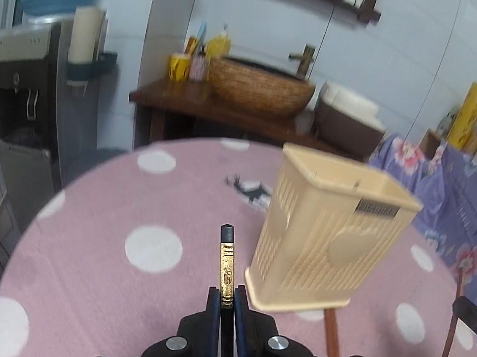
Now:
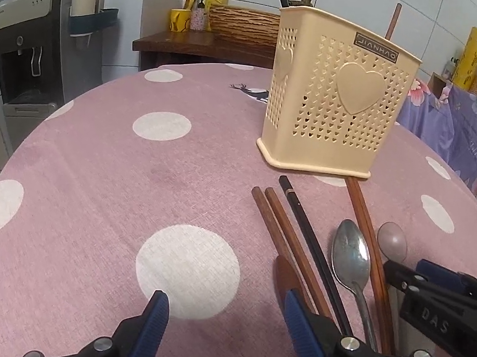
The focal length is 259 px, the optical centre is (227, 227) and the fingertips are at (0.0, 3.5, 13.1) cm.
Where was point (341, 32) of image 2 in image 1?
[343, 203]
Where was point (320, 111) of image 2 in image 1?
[307, 268]
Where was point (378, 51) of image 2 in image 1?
[377, 210]
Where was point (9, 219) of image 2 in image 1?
[19, 350]
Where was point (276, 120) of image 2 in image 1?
[265, 272]
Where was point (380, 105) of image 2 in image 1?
[369, 255]
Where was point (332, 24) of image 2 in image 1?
[335, 197]
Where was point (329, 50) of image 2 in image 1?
[327, 220]
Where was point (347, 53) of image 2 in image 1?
[344, 221]
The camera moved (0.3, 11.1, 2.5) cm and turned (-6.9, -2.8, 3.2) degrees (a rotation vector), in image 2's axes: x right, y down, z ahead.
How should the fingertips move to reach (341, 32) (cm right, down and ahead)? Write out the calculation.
Same point in image 1: (343, 203)
Lens distortion: too large to triangulate
Depth ≈ 14.4 cm
Right of the camera ≈ 9.0 cm
Down from the camera ≈ -15.4 cm
Offset = (right, down, depth) − fingertips = (9.0, -15.4, 14.4) − (0.0, 3.5, 13.1) = (9.0, -18.9, 1.3) cm
If I closed now, would that point be between the fingertips? no
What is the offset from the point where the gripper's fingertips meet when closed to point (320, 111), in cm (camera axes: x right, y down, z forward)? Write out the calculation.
Same point in image 1: (307, 268)
Lens distortion: too large to triangulate
Depth ≈ 20.1 cm
Right of the camera ≈ 8.2 cm
Down from the camera ≈ -10.3 cm
Offset = (right, down, depth) − fingertips = (8.2, -10.3, 20.1) − (0.0, 3.5, 13.1) = (8.2, -13.8, 7.0) cm
If I closed now, would that point be between the fingertips? no
